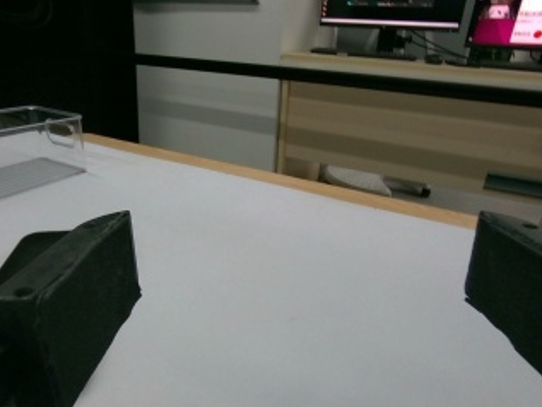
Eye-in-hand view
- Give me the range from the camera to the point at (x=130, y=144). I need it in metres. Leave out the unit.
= 0.665
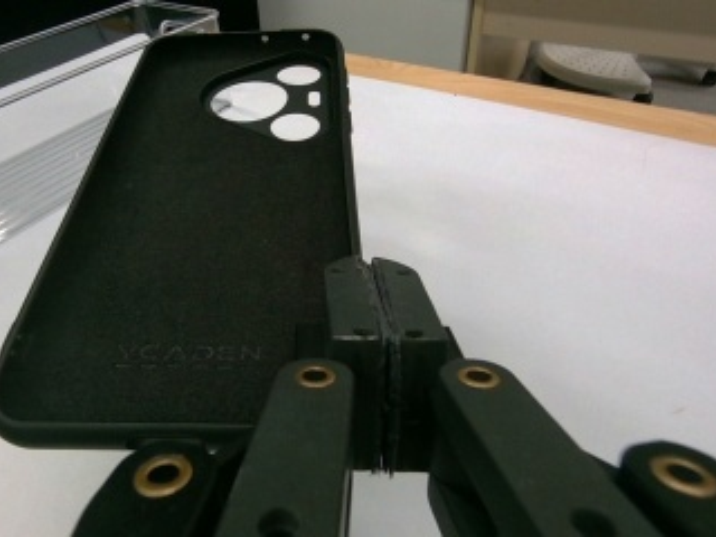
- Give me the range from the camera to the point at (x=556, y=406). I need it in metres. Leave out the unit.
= 0.196
